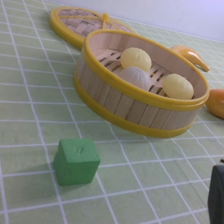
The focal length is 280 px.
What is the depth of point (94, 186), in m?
0.30
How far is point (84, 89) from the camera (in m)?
0.41
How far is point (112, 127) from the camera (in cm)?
38.8
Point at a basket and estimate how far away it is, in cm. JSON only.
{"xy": [132, 109], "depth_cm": 38.0}
